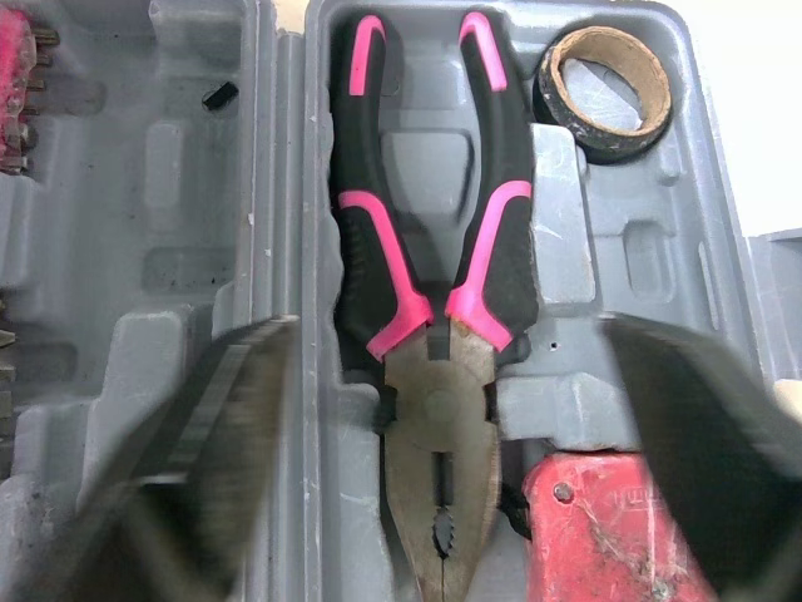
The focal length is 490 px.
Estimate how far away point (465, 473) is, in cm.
11.0
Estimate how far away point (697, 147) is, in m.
0.144
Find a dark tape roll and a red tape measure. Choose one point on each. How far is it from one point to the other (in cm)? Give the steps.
Dark tape roll: pixel (615, 142), depth ≈ 14.2 cm
Red tape measure: pixel (608, 532), depth ≈ 10.7 cm
Gap across the image ≈ 10.0 cm
Depth gap = 14.2 − 10.7 = 3.5 cm
Total distance = √(gap across the image² + depth gap²) = √(10.0² + 3.5²) = 10.6 cm
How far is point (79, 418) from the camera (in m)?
0.114
